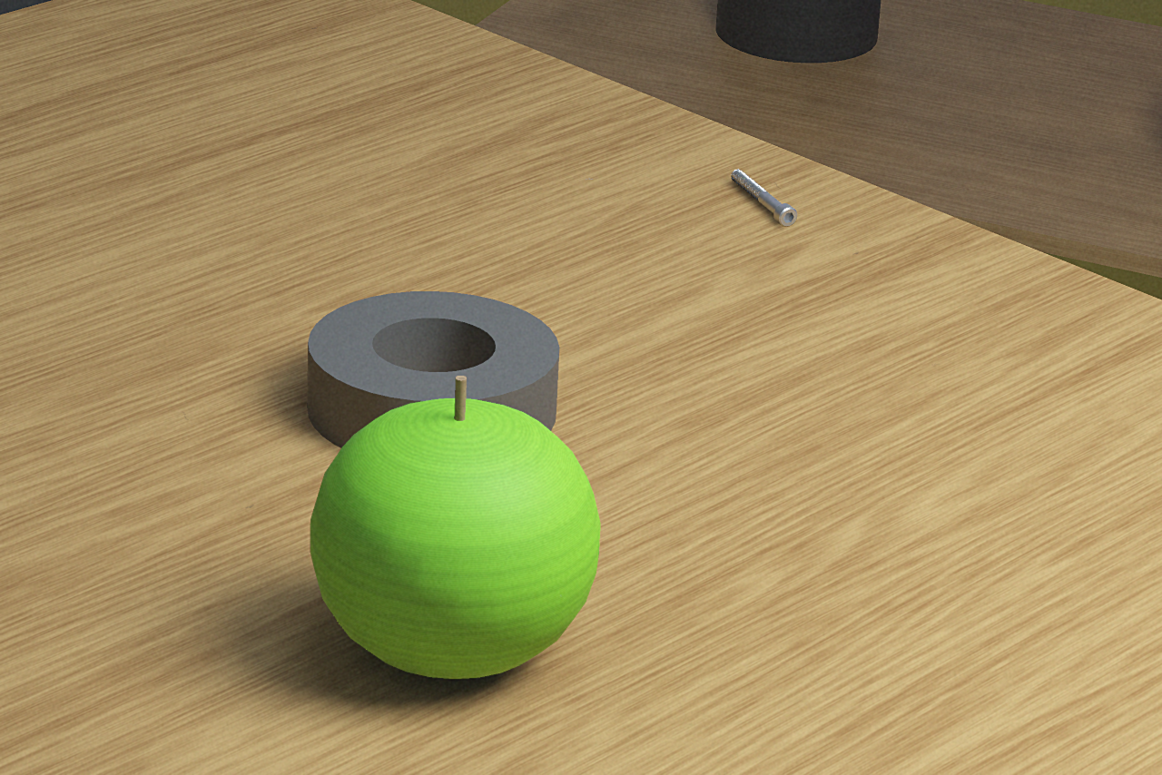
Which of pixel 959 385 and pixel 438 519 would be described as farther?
pixel 959 385

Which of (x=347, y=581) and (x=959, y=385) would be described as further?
(x=959, y=385)

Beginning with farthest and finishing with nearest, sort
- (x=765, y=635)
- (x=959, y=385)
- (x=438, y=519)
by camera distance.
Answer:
1. (x=959, y=385)
2. (x=765, y=635)
3. (x=438, y=519)

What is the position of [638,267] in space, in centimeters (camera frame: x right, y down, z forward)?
(1.6, -3.4, 101.4)

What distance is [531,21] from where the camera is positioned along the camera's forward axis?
1898 millimetres

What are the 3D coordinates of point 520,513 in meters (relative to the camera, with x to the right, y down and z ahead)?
(-0.013, 0.028, 0.777)

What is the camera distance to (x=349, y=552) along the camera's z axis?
78.2 centimetres

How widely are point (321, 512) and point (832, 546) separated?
0.14m

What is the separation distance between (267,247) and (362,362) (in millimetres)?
116

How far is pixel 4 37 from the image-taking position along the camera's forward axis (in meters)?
1.15

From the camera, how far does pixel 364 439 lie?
2.602 ft

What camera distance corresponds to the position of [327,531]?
31.06 inches

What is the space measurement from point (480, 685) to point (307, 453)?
4.68 inches

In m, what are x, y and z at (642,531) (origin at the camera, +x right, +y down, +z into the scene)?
(0.015, 0.035, 0.875)

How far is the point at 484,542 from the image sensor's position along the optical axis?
0.77 metres

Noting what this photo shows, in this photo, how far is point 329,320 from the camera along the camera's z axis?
930mm

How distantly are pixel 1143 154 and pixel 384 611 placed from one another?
105.6cm

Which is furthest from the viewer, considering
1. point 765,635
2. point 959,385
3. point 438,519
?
point 959,385

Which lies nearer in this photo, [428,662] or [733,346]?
[428,662]

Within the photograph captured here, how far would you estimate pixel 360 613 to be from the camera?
2.577 ft

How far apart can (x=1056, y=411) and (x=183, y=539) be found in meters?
0.24

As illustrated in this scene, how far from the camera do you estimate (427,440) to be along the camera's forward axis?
2.575ft

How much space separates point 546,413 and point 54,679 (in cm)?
16.8
